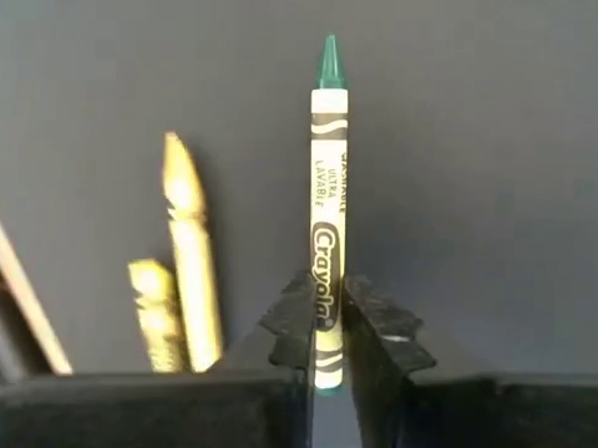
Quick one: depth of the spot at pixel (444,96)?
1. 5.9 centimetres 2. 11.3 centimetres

2. 11.3 centimetres

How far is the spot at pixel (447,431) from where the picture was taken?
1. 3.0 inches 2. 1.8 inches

2. 1.8 inches

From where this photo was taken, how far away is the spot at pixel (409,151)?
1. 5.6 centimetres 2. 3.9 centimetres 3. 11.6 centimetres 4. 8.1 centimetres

3. 11.6 centimetres

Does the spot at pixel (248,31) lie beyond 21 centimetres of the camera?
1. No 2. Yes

1. No

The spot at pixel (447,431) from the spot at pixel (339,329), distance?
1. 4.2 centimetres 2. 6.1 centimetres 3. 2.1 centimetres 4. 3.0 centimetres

2. 6.1 centimetres

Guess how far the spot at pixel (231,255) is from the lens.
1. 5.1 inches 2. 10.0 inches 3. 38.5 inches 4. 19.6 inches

1. 5.1 inches

